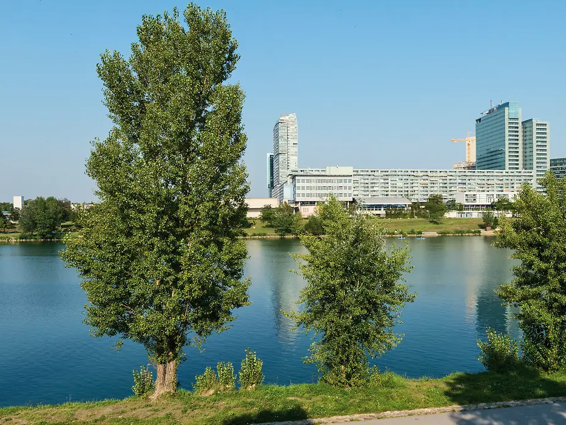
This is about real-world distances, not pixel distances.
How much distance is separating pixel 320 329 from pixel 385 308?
3.04 m

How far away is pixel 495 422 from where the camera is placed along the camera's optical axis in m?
18.2

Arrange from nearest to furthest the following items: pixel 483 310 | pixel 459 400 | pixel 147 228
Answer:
pixel 459 400, pixel 147 228, pixel 483 310

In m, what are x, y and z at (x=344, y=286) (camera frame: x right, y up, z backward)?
(2.67, -3.16, -25.26)

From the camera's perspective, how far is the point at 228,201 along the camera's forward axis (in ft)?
89.5

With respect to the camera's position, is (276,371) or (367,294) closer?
(367,294)

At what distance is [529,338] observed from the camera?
2784 cm

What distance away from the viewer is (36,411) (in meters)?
23.7

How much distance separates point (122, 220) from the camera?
26.1 meters

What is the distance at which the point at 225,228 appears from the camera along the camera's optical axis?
90.9 ft

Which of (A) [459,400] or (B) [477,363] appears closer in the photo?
(A) [459,400]

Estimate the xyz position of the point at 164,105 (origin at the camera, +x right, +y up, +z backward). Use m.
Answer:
(-5.23, 4.79, -27.51)

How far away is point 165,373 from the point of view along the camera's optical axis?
86.6ft

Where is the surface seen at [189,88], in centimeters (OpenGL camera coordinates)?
(-405, 545, -2700)

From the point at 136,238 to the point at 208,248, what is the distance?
2.91 meters

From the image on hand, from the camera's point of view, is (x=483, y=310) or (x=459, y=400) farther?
(x=483, y=310)

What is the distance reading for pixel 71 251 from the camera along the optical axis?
2724 cm

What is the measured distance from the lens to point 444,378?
2604 centimetres

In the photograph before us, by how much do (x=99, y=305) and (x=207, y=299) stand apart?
14.9 ft

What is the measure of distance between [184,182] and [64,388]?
1805cm

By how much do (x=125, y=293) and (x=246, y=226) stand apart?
5837 millimetres

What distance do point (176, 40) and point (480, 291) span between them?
49252mm

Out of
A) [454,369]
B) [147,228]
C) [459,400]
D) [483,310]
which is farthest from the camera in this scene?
[483,310]
